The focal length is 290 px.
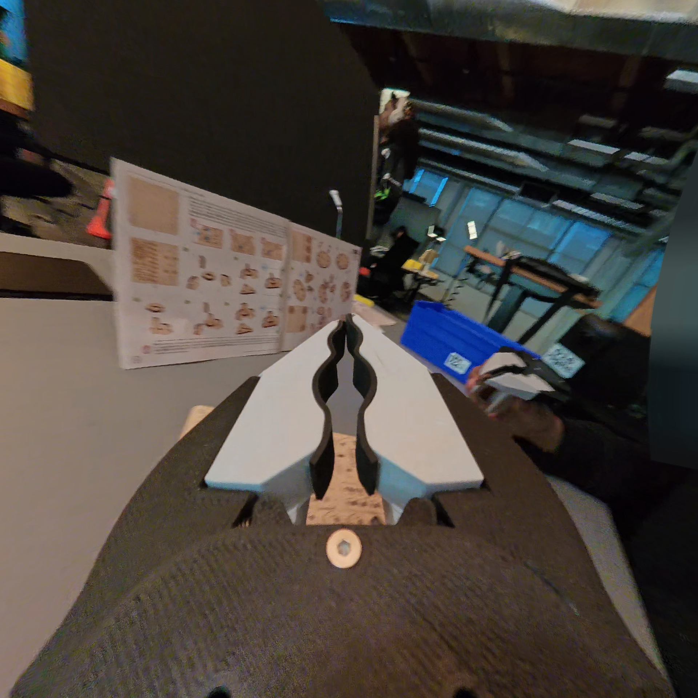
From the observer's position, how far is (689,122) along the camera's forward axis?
2.95 metres

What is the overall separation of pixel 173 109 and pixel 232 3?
0.14 meters

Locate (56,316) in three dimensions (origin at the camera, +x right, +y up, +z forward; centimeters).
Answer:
(-27.6, 3.0, 27.6)

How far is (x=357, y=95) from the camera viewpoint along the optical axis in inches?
18.60

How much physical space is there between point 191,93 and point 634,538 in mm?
653

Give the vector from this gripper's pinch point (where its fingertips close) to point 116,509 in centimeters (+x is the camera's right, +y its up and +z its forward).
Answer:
(-13.0, -10.4, 1.1)

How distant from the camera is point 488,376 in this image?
0.30 metres

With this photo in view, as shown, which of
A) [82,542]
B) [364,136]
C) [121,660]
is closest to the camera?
[121,660]

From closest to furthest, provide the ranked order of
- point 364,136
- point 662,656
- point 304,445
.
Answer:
point 304,445 < point 662,656 < point 364,136

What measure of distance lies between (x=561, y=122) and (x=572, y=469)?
5148 millimetres

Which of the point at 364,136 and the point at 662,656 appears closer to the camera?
the point at 662,656

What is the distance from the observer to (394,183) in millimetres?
1277

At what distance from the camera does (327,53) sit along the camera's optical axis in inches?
15.88

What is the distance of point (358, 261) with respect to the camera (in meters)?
0.53

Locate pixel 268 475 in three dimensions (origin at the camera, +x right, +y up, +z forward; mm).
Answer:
(-18, -28, 65)

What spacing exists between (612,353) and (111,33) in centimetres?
260.4

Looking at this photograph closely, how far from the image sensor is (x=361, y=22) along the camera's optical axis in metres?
2.89

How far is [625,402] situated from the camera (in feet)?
6.51

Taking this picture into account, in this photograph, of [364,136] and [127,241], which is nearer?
[127,241]

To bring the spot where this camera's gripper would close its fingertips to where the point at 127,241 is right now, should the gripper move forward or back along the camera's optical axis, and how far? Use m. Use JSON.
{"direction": "forward", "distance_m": 0.093}

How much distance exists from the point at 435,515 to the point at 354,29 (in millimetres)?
5743

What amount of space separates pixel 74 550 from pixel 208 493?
5.71 inches

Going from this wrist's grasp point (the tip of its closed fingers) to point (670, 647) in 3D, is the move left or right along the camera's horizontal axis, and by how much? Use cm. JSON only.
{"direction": "right", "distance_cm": 25.7}

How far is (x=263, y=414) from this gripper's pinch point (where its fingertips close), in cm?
8.2

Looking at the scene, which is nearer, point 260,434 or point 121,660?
point 121,660

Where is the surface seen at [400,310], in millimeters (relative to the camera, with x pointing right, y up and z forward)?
(775, 583, 4410)

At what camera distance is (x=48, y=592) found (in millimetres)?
126
